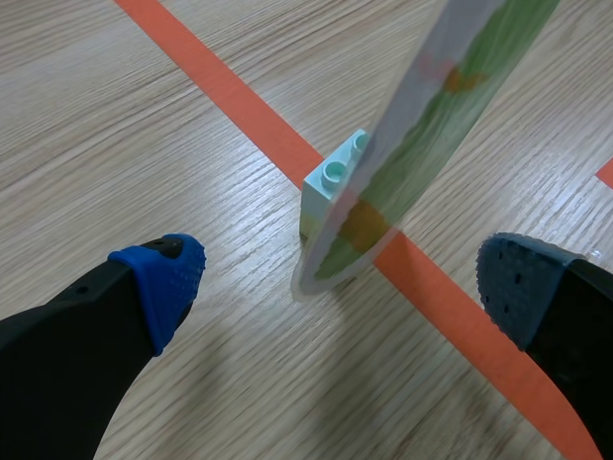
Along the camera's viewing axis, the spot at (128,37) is 21.3 centimetres out.
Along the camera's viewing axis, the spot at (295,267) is 15.5 centimetres out.
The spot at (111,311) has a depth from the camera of 8.0 centimetres.
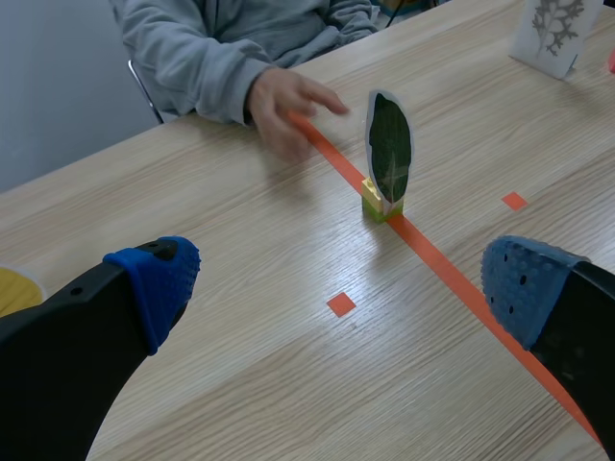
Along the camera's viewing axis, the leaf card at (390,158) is 33.9 centimetres out.
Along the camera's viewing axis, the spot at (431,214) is 39.8 centimetres out.
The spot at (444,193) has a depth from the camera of 41.3 centimetres.
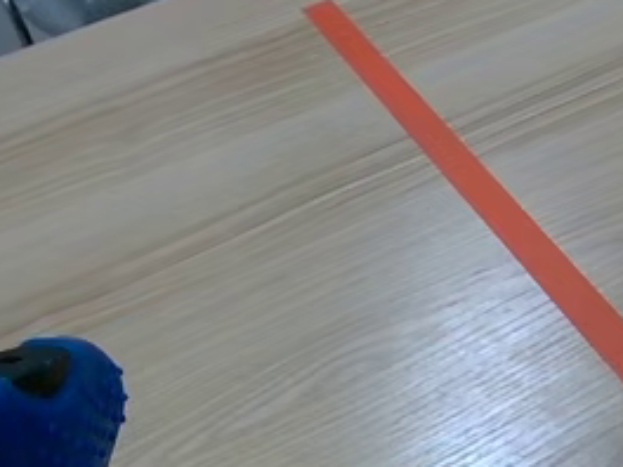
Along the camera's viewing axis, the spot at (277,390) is 38.9 centimetres out.
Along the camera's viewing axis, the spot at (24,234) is 47.8 centimetres out.
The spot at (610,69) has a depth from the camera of 50.6 centimetres.
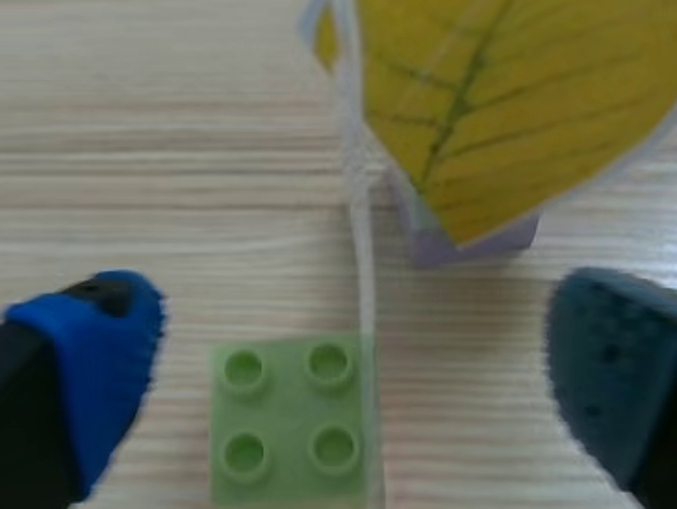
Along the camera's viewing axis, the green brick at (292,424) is 13.1 centimetres out.
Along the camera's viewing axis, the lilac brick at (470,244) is 17.6 centimetres out.
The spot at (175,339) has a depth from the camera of 18.8 centimetres.
